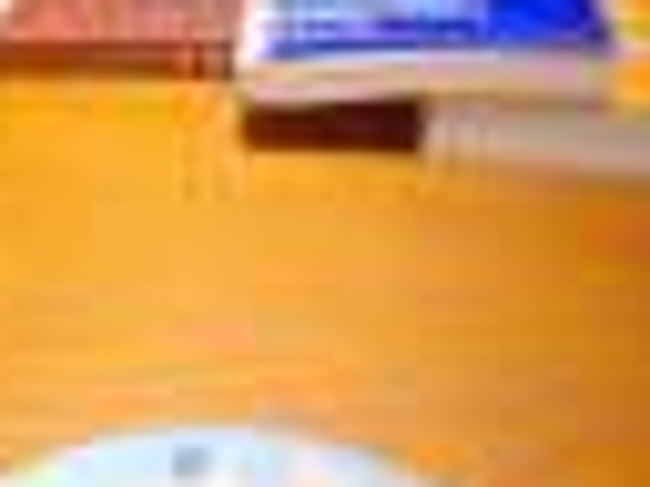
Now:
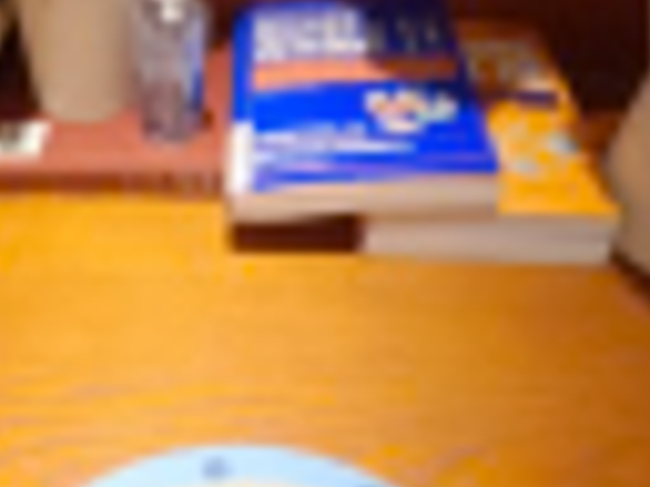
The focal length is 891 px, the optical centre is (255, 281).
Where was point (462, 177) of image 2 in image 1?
[560, 53]
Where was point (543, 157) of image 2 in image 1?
out of view
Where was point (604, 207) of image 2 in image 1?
out of view
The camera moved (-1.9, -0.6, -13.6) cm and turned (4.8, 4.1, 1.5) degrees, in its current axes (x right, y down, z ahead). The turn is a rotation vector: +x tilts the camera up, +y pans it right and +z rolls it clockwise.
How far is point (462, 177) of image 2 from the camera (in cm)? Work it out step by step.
In image 1: (560, 53)
Lens distortion: too large to triangulate
Depth by eye ≈ 46.8 cm
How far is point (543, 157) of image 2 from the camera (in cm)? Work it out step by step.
In image 1: out of view, so can't triangulate
Depth by eye ≈ 51.8 cm
